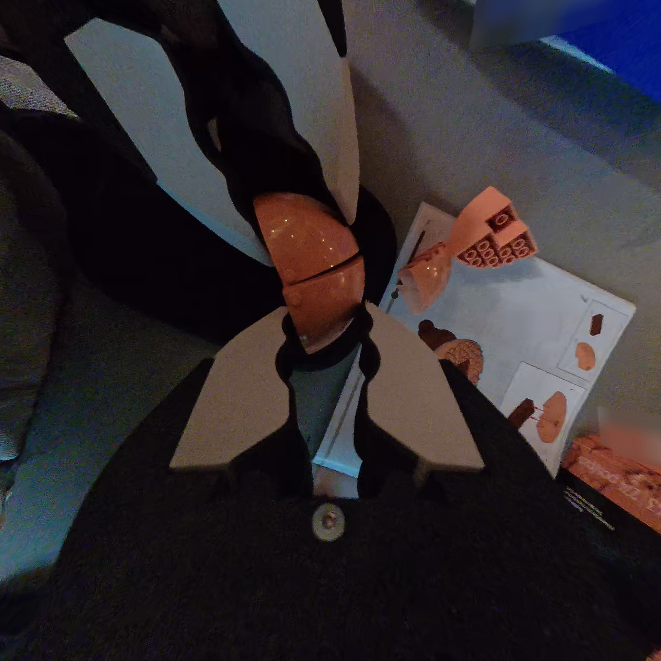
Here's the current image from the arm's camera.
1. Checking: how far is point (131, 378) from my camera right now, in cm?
About 18.4 centimeters
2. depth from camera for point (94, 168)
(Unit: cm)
About 15.3 centimeters
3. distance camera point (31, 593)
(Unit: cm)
About 19.9 centimeters
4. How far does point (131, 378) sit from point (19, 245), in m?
About 0.091 meters
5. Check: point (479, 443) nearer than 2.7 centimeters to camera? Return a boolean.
False
